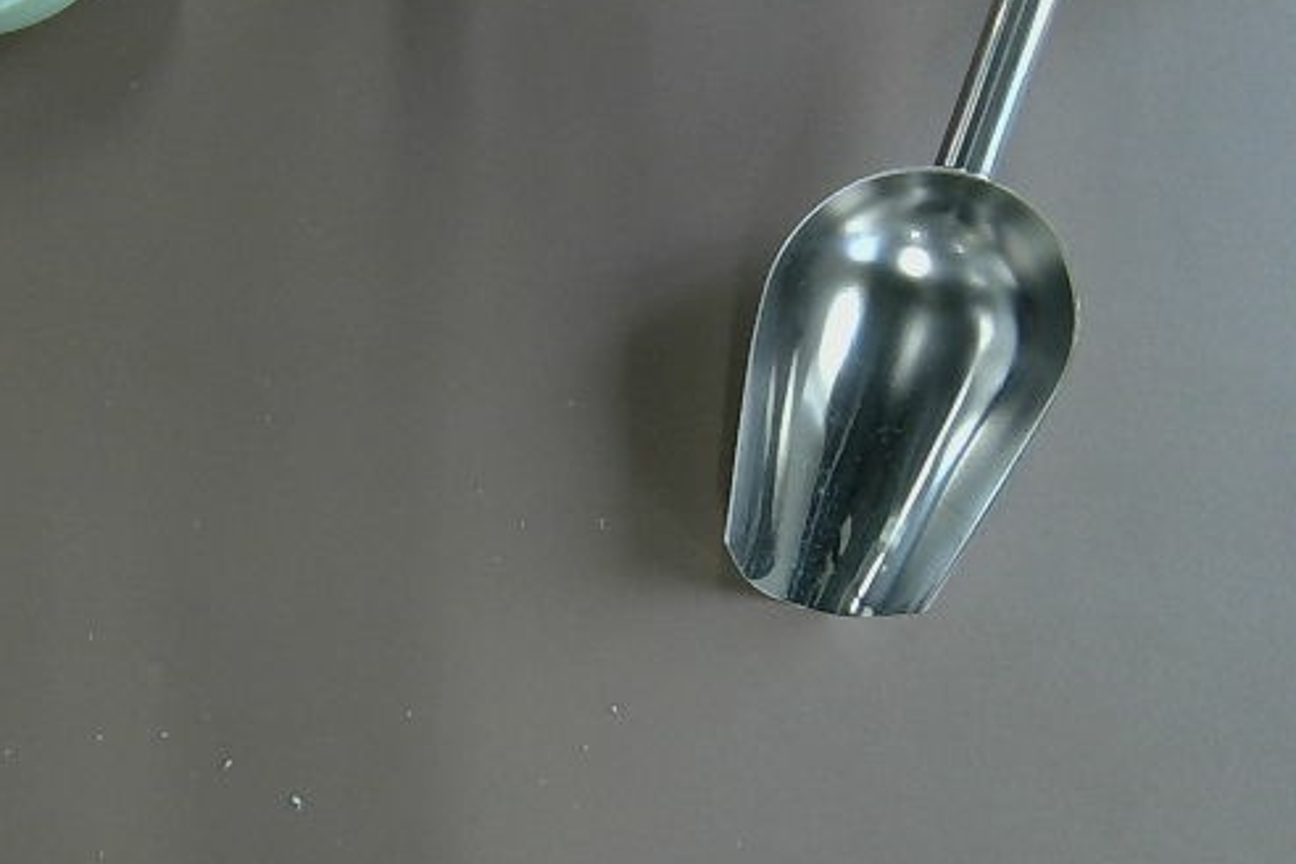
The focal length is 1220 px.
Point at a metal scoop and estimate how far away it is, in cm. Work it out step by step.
Location: (915, 325)
Edge pixels: (838, 192), (1074, 310)
Apparent size = √((1074 − 838)² + (310 − 192)²) = 264 px
True size ≈ 8.1 cm
Distance from the camera = focal length × true size ÷ apparent size = 1220 × 8.1 ÷ 264 = 37.4 cm
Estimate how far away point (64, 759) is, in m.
0.42
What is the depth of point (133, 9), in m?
0.43
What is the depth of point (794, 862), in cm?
41.3
